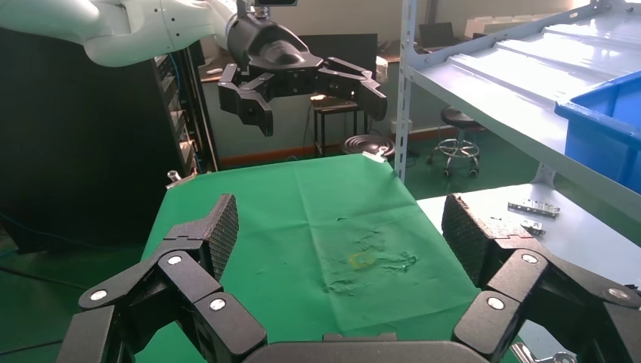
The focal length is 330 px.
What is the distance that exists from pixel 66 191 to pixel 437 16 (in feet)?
8.915

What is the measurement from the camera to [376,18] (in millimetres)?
2470

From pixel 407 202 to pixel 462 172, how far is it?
204.5 centimetres

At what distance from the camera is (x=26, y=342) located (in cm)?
148.9

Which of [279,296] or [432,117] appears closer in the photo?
[279,296]

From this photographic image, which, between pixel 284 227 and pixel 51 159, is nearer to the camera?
pixel 284 227

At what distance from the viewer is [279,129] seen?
2762mm

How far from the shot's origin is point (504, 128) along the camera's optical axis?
0.461m

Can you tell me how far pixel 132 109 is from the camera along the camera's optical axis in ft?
5.368

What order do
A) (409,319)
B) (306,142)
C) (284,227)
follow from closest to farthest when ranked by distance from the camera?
(409,319) < (284,227) < (306,142)

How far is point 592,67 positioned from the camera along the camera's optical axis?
0.574 meters

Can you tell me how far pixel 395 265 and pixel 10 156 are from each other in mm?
1971

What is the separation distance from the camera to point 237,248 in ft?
2.270

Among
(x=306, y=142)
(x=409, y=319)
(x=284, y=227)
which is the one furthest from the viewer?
(x=306, y=142)

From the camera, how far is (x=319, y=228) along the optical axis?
2.420 feet

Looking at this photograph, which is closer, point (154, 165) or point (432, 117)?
point (154, 165)

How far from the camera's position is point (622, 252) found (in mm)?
738

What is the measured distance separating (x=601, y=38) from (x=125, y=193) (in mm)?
2077

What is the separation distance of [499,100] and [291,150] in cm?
242.2

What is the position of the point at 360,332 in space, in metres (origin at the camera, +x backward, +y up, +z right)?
(-0.524, -0.235, 0.061)

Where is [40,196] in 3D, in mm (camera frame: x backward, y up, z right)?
(-1746, -59, -1510)

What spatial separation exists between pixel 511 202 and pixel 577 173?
2.018 feet

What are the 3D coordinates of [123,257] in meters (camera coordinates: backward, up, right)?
(-1.940, -0.429, -1.180)
